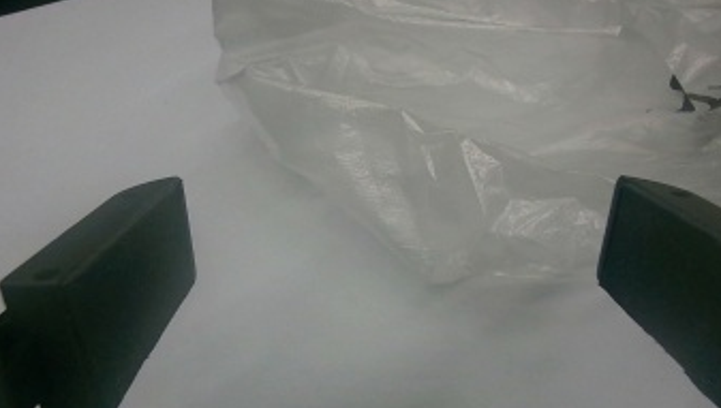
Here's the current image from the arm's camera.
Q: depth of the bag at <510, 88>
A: 155 mm
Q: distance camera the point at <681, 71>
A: 170 mm
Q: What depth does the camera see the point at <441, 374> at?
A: 140 mm
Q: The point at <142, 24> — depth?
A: 347 mm
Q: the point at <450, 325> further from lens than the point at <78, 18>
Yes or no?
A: no
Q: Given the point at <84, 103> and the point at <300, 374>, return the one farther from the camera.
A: the point at <84, 103>
